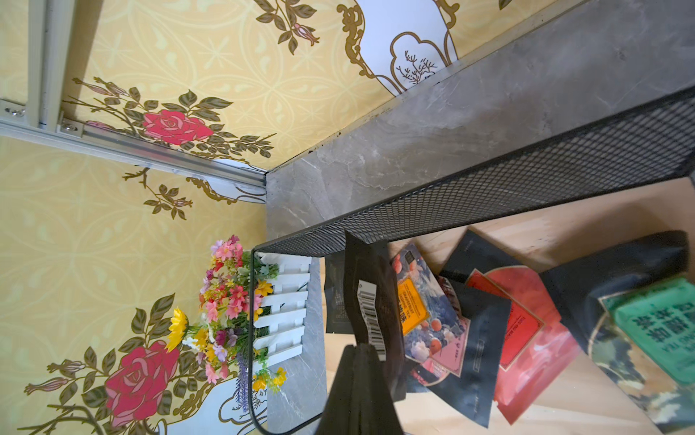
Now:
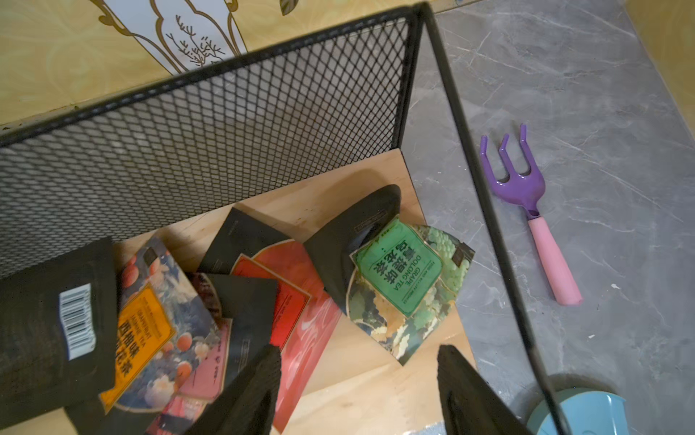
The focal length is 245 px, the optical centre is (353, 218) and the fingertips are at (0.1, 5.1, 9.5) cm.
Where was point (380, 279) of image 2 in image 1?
[642, 333]
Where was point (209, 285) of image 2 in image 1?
[450, 288]
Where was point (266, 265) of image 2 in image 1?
[498, 284]
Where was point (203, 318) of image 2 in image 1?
[449, 312]
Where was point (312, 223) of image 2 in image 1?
[545, 252]
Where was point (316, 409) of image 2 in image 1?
[539, 420]
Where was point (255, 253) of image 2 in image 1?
[487, 270]
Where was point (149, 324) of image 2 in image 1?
[411, 304]
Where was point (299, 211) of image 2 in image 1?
[532, 239]
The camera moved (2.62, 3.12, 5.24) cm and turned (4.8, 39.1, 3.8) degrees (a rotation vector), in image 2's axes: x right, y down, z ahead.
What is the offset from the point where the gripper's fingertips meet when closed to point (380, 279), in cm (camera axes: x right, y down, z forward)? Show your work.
In image 1: (642, 333)
Lens distortion: small
Corrected for the turn = (642, 333) rotated by (-4.8, -39.1, -3.8) degrees = (407, 304)
Shift in x = 407 - 380 = 27 px
Pixels from centre = 407 - 353 = 54 px
Depth = (focal length × move right - pixels from centre × move ahead) / shift = (245 × 2.62 - 54 × 5.24) / 27 = (641.9 - 282.96) / 27 = 358.94 / 27 = 13.3 cm
Right of the camera ≈ 1.5 cm
Down from the camera ≈ 3.1 cm
From the fingertips = (right, down, depth) - fingertips = (1.5, 3.1, 13.3) - (0.1, 5.1, 9.5) = (1.4, -2.0, 3.8) cm
Would the fingertips close on that exact spot? no
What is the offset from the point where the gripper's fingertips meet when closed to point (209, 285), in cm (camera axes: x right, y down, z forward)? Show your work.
In image 1: (450, 288)
Lens distortion: small
Corrected for the turn = (450, 288) rotated by (-4.8, -39.1, -3.8) degrees = (281, 308)
Shift in x = 281 - 209 = 72 px
Pixels from centre = 281 - 353 = -72 px
Depth = (focal length × move right - pixels from centre × move ahead) / shift = (245 × 2.62 - (-72) × 5.24) / 72 = (641.9 - (-377.28)) / 72 = 1019.18 / 72 = 14.2 cm
Right of the camera ≈ -8.4 cm
Down from the camera ≈ 3.6 cm
From the fingertips = (right, down, depth) - fingertips = (-8.4, 3.6, 14.2) - (0.1, 5.1, 9.5) = (-8.5, -1.5, 4.7) cm
Would the fingertips close on that exact spot? no
